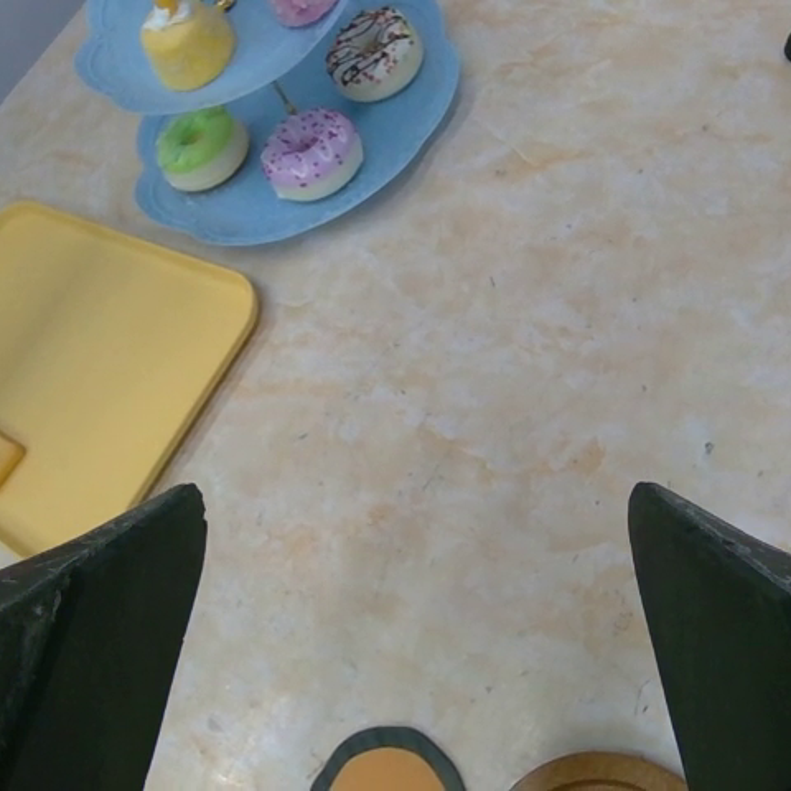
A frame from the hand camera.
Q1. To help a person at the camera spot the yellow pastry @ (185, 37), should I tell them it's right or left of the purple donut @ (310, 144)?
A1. left

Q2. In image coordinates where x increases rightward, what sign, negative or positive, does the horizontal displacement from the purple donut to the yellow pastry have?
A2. negative

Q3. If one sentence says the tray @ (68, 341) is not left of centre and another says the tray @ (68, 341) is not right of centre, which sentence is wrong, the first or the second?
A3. the first

